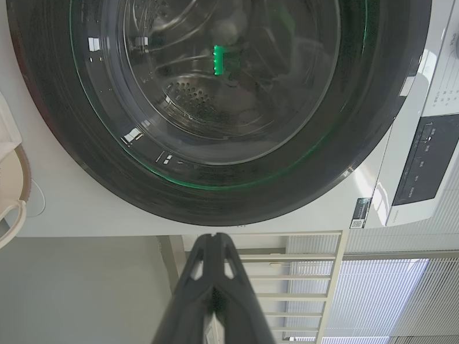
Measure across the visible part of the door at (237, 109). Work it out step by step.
Actual size ≈ 44.3 cm
Endpoints: (38, 109), (398, 109)
Size in pixels = 398 - 38 = 360 px
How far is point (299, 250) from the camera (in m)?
1.68
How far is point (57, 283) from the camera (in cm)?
70.8
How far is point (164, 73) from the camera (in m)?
0.41
